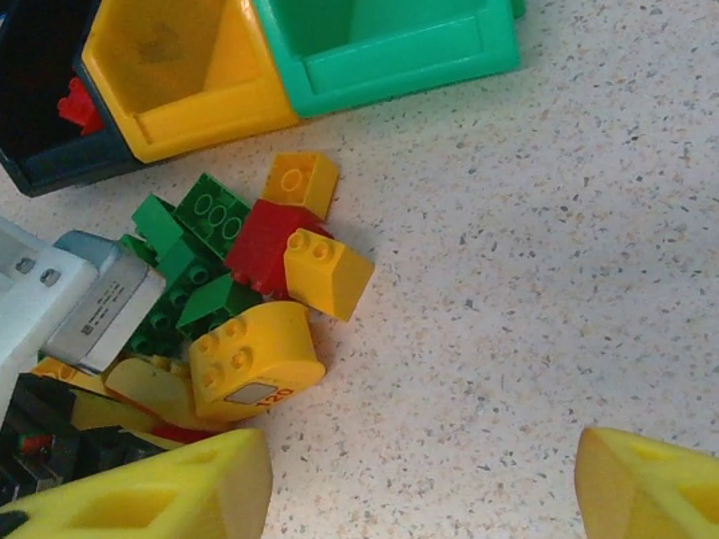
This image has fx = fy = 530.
<question>If one arm comes in from the left edge of the photo and another from the right, which arm is nearer to the yellow bin at <178, 62>, left or right?</question>
<answer>left</answer>
<question>If a marble started at the green lego at <212, 212> and rolled straight toward the right edge of the photo, would it cross the photo's centre line?</question>
<answer>yes</answer>
